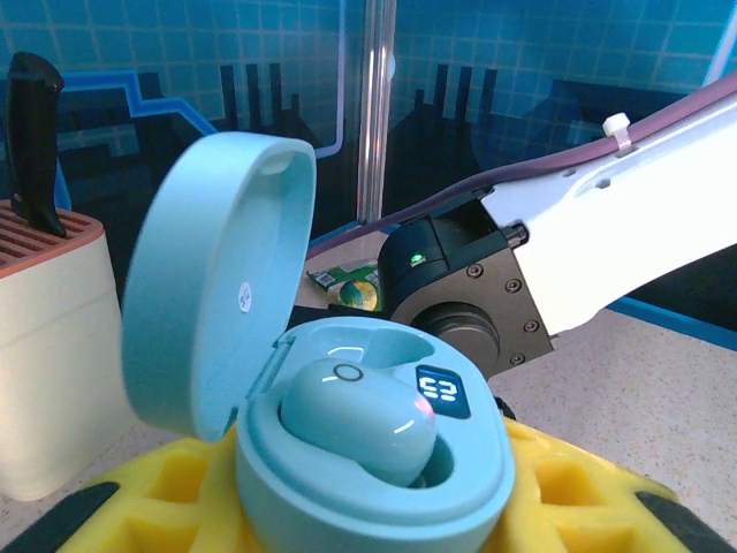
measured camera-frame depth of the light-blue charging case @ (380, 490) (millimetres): 50
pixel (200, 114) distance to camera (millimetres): 579
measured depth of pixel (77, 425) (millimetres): 367
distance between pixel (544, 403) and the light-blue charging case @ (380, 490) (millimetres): 489
